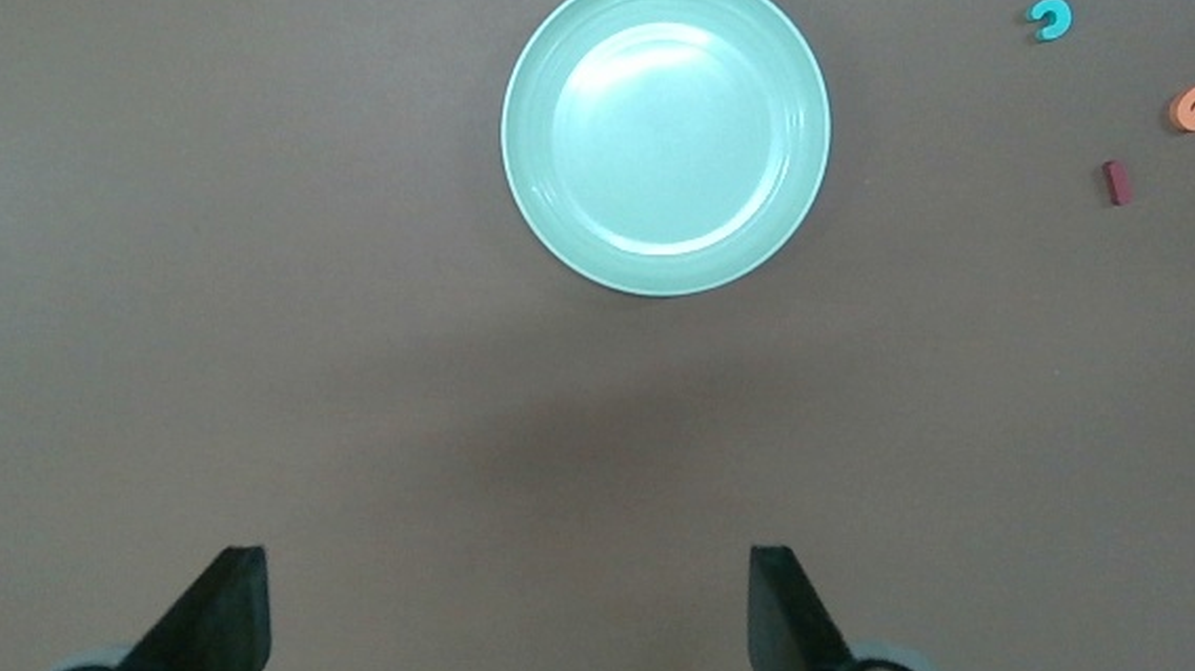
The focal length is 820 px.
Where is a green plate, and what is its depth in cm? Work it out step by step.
Location: (665, 135)
Edges: (508, 170), (824, 90)
Apparent size = √((824 − 508)² + (170 − 90)²) = 326 px
Actual size ≈ 19.6 cm
Depth = focal length × actual size / apparent size = 820 × 19.6 / 326 = 49.3 cm
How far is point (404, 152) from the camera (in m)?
0.521
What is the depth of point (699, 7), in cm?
49.2
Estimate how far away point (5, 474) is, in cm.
55.7
